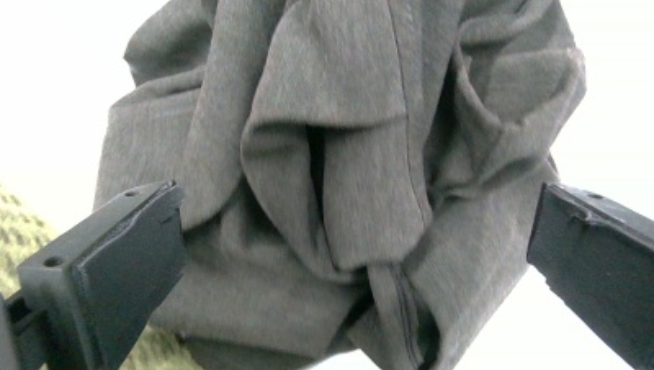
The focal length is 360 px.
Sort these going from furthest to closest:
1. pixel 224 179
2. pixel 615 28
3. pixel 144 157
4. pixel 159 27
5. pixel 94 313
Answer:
pixel 615 28
pixel 159 27
pixel 144 157
pixel 224 179
pixel 94 313

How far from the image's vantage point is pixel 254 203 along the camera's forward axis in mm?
130

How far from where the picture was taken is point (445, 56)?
0.120 m

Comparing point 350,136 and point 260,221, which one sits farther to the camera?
point 260,221

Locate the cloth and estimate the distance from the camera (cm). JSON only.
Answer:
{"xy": [342, 138], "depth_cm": 10.7}

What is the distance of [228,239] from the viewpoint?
0.427 feet

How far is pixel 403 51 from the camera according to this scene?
0.336 feet

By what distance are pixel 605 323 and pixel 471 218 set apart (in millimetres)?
87

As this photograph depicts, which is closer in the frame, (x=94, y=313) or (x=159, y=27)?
(x=94, y=313)

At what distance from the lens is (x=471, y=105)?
0.409 feet

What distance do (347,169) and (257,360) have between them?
11.9 centimetres

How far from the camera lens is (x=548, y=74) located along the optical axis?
0.135m

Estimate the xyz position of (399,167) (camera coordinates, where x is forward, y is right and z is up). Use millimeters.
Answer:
(111, 23, 5)

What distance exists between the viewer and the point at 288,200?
0.384 feet

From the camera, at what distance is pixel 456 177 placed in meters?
0.143

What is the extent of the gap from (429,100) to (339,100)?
0.131 feet

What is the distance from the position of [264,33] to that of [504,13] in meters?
0.103

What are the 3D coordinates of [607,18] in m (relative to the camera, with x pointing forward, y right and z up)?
(0.252, 0.201, 0.119)
